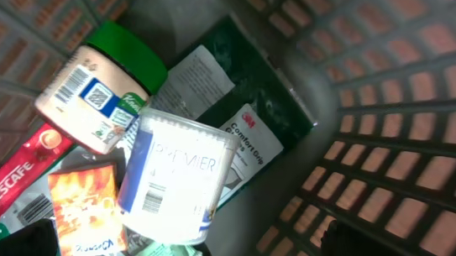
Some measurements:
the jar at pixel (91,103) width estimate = 8.2 cm
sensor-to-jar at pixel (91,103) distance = 18.2 cm
